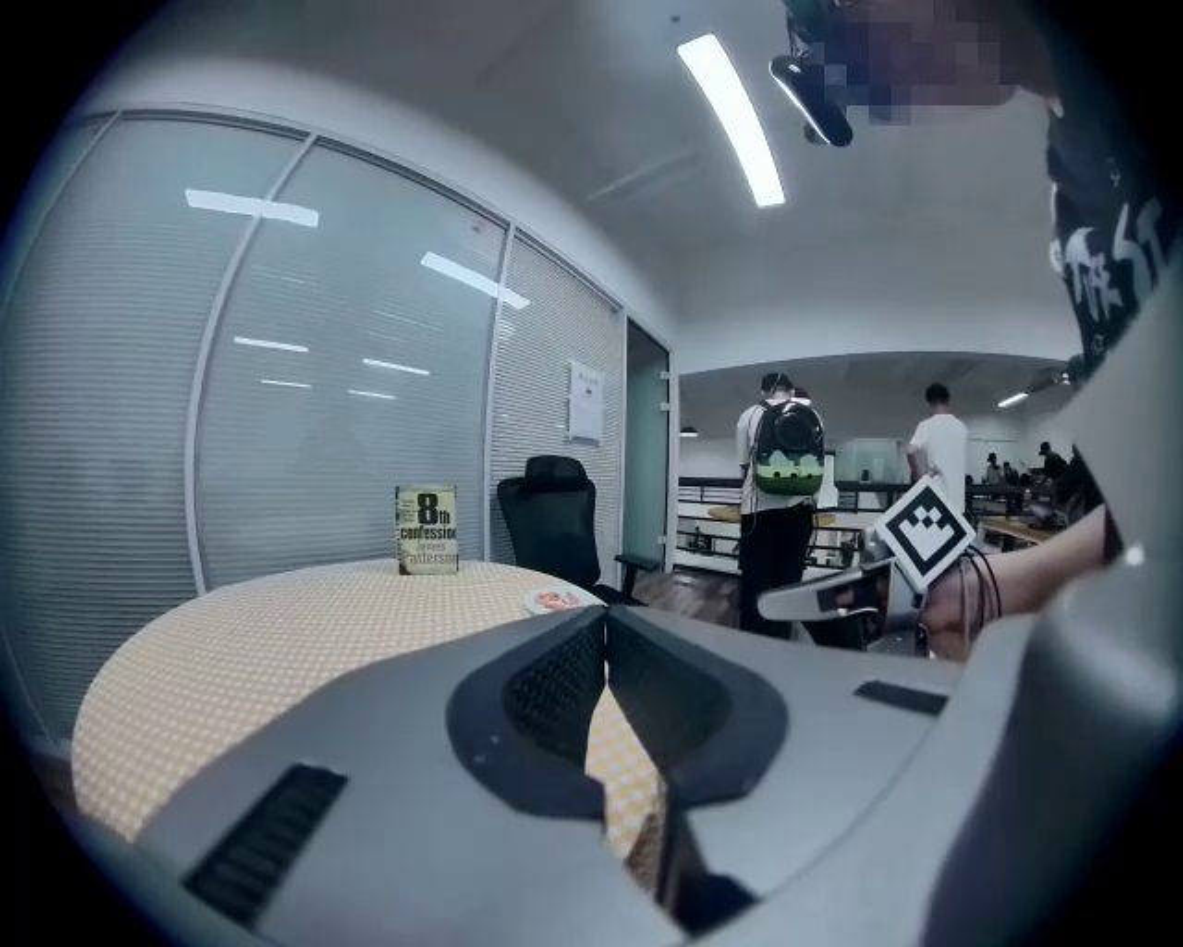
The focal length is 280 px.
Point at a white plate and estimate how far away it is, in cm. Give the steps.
Location: (577, 600)
Opposite edges: (524, 600), (594, 600)
Span in pixels = 594 - 524 = 70 px
Physical span: about 16.0 cm
Distance = focal length * physical span / span in pixels = 280 * 16.0 / 70 = 64.0 cm
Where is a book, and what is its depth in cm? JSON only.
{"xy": [426, 511], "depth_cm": 70.1}
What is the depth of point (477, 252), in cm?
109.1
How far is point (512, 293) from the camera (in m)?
1.274
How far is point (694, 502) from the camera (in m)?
3.390
